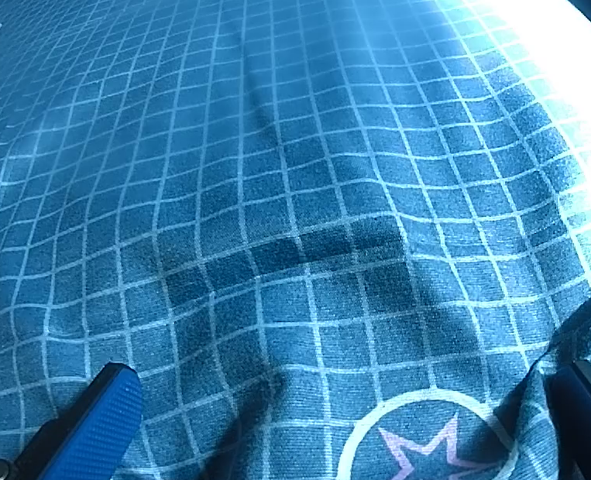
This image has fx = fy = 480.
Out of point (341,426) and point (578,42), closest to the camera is point (341,426).
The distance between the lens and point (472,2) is 0.188 metres.
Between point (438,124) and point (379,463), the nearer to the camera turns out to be point (379,463).
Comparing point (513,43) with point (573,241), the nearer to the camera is point (573,241).
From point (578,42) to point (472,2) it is 0.052 metres.
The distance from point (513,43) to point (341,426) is 0.157 metres.
